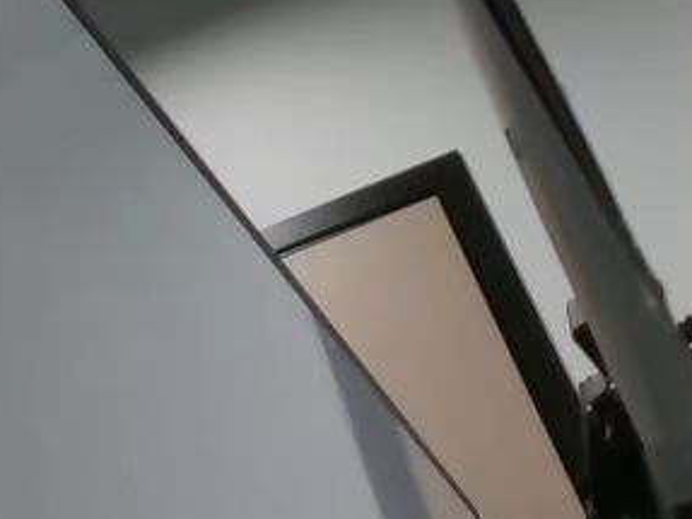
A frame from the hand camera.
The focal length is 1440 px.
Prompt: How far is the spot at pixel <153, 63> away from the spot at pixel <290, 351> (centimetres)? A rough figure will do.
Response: about 159 centimetres

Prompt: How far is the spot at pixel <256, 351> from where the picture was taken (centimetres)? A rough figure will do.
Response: about 85 centimetres

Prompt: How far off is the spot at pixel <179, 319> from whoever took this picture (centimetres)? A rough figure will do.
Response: about 70 centimetres

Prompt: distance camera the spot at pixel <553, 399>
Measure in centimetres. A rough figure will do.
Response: about 199 centimetres

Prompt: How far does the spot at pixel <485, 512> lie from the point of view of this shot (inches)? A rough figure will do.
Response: about 76 inches

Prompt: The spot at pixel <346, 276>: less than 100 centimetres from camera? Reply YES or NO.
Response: NO

